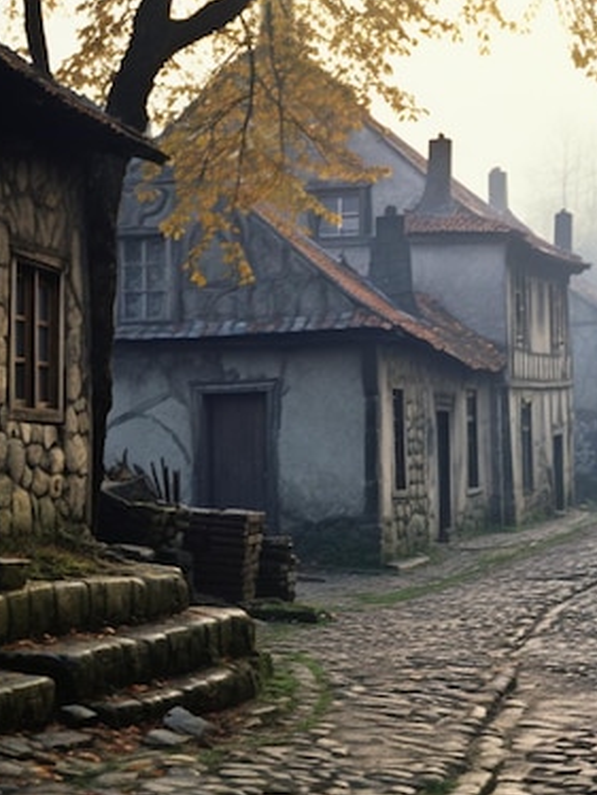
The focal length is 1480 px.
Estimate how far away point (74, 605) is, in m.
9.63
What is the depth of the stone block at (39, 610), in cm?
930.5
